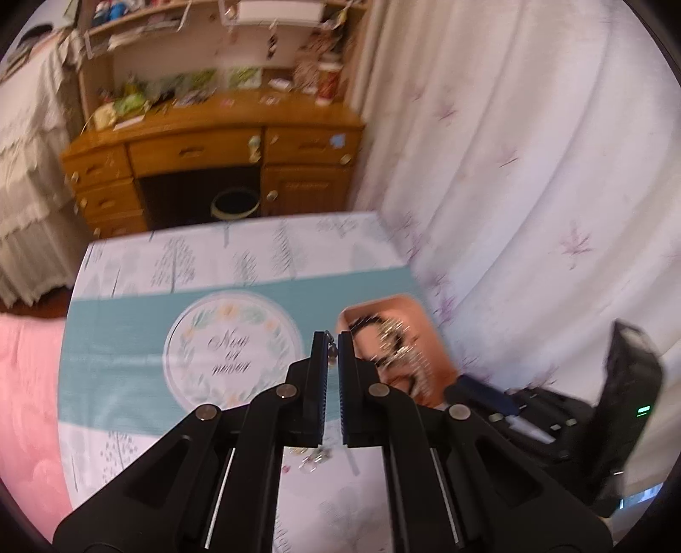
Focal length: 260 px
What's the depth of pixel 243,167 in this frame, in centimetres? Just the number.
84.3
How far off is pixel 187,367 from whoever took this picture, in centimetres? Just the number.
30.2
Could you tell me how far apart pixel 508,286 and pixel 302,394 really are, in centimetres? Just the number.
42.4
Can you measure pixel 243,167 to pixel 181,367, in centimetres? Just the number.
74.3
